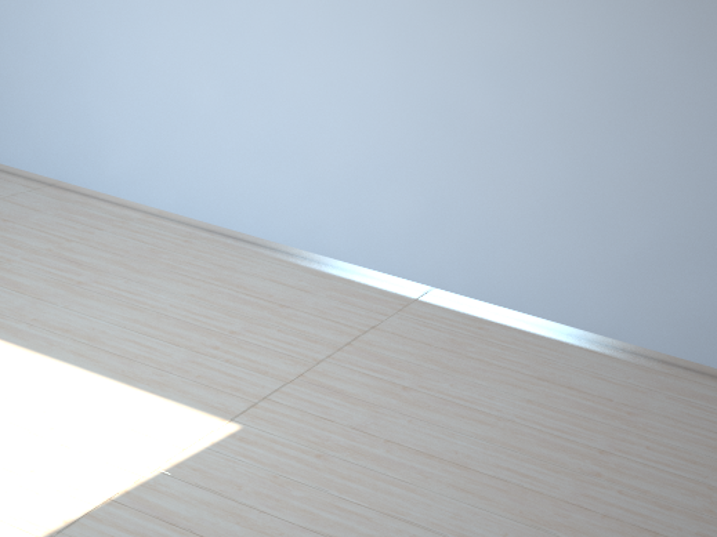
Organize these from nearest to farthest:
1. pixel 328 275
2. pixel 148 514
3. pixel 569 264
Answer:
pixel 148 514 < pixel 569 264 < pixel 328 275

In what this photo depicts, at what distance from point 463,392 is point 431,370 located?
0.22m

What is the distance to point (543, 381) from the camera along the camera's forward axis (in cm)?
531

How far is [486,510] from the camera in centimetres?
417

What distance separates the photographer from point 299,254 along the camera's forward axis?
646cm

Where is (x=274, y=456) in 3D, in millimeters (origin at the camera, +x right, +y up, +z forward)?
(-299, -666, 4326)

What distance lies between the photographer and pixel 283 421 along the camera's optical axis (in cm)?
459

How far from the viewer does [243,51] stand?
6.32 metres

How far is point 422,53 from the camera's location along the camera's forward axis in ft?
19.3

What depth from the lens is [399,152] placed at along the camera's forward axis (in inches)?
239

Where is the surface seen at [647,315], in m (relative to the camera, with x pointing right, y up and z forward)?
(1.34, -0.22, 5.72)

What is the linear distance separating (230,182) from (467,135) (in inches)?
54.4

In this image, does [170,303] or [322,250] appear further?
[322,250]

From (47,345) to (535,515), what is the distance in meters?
2.08

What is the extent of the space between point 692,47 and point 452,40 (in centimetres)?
111

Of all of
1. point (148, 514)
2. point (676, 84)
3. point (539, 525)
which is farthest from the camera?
point (676, 84)

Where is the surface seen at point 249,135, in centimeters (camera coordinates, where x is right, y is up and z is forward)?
(-57, 69, 642)

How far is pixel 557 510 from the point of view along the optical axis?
4243 mm

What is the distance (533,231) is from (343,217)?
3.32ft

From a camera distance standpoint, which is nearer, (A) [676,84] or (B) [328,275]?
(A) [676,84]

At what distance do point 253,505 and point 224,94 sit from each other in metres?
2.99

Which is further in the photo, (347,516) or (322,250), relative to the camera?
(322,250)

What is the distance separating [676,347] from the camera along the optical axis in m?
5.69
